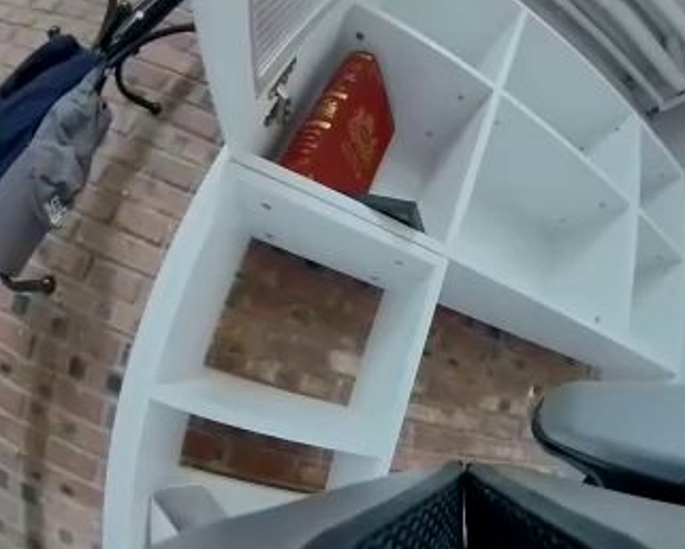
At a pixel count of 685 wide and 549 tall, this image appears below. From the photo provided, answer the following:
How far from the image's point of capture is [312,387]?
0.660 m

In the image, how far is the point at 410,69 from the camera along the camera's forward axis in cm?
53.4

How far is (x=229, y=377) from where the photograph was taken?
54.0 centimetres

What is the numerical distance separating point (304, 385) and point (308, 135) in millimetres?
461

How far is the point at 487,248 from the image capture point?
2.357 ft

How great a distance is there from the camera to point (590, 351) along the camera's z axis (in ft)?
1.920

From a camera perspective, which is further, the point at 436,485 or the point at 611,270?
the point at 611,270

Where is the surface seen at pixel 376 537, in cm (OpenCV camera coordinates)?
(0.4, 6.0, 6.1)

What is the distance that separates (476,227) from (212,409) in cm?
65.1

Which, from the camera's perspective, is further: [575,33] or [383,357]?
[575,33]

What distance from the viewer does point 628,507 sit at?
0.152 ft

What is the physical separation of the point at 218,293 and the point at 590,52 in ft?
5.804

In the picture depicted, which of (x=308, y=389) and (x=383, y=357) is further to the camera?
(x=308, y=389)

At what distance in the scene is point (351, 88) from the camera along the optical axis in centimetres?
49.0

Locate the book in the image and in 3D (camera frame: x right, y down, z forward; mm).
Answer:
(336, 124), at (-18, -222, 483)

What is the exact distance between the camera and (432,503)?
0.077 m

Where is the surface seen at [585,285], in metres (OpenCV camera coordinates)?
(0.547, 0.012, 0.595)

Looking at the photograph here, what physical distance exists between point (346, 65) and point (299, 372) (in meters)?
0.566
